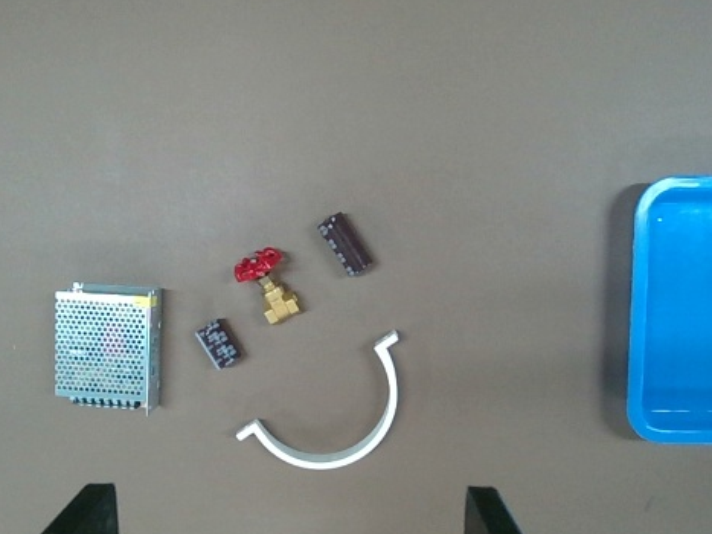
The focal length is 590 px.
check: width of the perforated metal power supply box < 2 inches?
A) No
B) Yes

A)

